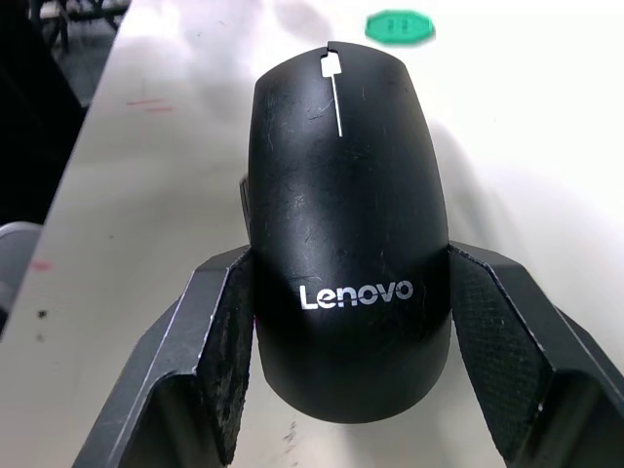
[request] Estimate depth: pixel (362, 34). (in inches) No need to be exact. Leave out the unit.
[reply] 10
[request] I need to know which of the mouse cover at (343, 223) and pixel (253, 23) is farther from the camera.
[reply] pixel (253, 23)
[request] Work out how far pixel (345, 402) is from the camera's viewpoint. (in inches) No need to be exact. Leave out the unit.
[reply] 3
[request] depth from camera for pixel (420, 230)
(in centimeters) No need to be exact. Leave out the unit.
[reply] 9
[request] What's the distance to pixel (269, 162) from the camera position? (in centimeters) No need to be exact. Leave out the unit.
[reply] 10
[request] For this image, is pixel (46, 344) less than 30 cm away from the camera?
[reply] Yes
